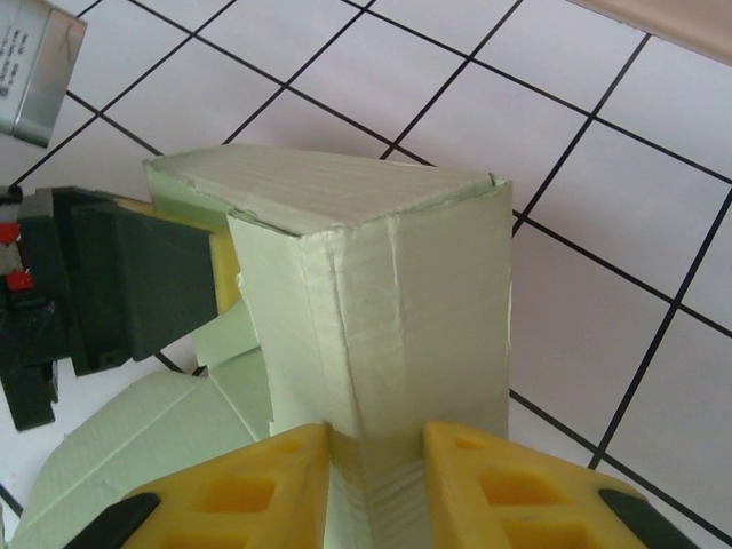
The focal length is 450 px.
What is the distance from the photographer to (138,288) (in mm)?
166

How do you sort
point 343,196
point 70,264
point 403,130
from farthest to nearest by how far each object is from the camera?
point 403,130, point 70,264, point 343,196

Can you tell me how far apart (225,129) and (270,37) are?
3.80 inches

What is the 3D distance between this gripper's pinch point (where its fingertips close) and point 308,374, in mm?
20

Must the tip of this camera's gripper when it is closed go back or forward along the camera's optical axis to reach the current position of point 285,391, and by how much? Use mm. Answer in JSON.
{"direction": "forward", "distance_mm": 20}

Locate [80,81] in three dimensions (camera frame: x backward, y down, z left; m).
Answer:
(-0.351, -0.155, 0.223)

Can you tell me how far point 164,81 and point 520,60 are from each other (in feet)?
0.897

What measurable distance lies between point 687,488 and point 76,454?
317 millimetres

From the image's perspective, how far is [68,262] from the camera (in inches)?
5.84

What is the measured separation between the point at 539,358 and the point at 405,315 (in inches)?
7.65

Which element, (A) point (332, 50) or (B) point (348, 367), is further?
(A) point (332, 50)

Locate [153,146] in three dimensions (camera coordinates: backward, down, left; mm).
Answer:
(-322, -95, 152)

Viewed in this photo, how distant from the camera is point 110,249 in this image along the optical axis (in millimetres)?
159

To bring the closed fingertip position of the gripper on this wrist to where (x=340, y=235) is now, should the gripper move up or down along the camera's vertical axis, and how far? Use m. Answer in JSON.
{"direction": "up", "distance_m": 0.041}

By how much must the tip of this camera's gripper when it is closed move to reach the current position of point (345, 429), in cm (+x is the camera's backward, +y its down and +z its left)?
(0.7, -0.6, 0.6)

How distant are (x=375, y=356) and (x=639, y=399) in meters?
0.220

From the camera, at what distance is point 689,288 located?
263mm

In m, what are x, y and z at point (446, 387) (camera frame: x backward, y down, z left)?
(-0.093, 0.022, -0.017)

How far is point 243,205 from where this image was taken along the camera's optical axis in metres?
0.101

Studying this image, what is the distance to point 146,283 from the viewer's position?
0.549ft

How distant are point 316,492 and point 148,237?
12.2cm

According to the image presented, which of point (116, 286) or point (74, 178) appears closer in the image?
point (116, 286)

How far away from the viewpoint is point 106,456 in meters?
0.241

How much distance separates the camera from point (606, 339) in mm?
254

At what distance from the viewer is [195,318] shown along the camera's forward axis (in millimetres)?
182

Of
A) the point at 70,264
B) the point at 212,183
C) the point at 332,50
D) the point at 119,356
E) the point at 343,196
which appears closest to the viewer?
the point at 343,196

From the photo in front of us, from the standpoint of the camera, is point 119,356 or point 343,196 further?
point 119,356
